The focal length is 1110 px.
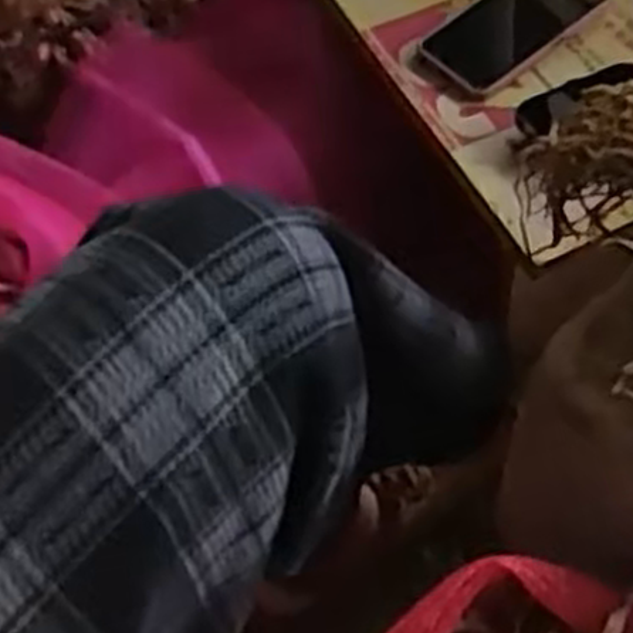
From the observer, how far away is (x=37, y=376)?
39.1 centimetres

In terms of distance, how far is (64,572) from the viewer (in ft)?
1.24

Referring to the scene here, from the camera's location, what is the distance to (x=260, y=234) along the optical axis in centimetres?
41.7

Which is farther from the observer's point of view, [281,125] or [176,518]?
[281,125]

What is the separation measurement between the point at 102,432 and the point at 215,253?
74 mm

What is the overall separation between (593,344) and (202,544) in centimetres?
27.2

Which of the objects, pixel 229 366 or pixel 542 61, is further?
pixel 542 61

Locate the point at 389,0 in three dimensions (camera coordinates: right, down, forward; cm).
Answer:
(6.2, -26.8, 92.4)

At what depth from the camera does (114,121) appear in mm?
983

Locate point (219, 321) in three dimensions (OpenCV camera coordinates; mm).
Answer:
(-34, 1, 399)

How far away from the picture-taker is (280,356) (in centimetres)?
40.3

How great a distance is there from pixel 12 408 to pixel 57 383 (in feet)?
0.06

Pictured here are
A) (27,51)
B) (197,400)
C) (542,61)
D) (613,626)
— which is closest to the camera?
(197,400)

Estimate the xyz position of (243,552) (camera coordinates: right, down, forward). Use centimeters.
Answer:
(-2.7, 8.9, 43.4)

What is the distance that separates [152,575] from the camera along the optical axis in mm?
388

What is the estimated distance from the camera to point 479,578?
53.4 centimetres

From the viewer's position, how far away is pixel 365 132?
98.5cm

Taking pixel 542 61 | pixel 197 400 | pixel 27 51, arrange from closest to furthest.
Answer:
pixel 197 400, pixel 542 61, pixel 27 51

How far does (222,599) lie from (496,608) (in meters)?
0.19

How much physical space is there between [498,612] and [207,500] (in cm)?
23.6

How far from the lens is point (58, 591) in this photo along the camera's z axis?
379mm

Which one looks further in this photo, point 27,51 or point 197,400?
point 27,51
